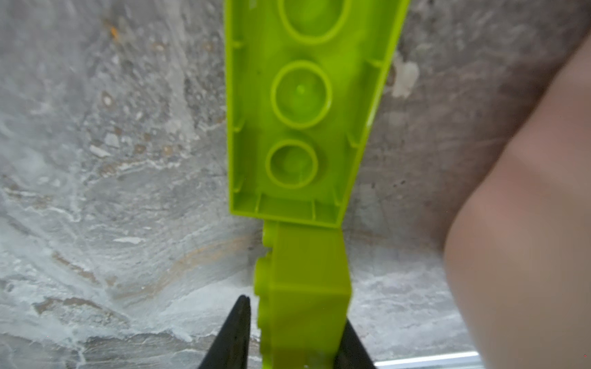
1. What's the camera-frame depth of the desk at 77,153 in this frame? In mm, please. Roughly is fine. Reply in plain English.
About 71 mm from the camera.
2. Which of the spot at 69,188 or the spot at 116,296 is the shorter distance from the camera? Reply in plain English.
The spot at 69,188.
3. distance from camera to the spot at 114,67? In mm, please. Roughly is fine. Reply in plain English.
Around 57 mm.
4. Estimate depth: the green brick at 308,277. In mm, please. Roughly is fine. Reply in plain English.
It's roughly 55 mm from the lens.
